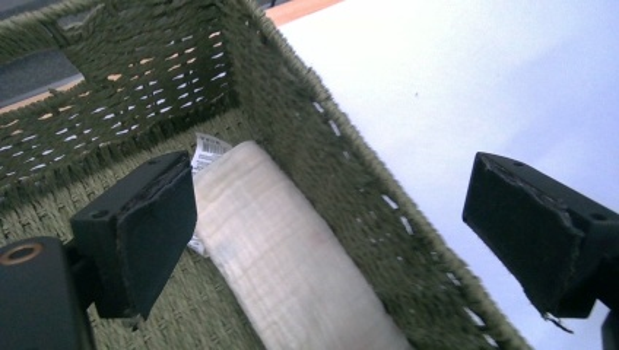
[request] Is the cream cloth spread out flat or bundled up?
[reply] Bundled up
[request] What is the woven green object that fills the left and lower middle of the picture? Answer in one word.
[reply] Basket
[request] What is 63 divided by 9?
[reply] 7
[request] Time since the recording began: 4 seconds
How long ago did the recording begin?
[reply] 4 seconds
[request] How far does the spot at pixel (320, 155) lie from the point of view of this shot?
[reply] Roughly 6.6 in from the viewpoint.
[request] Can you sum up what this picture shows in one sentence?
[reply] A robot gripper's two black fingers are over a woven green basket with a cream cloth bundle inside, next to a white surface.
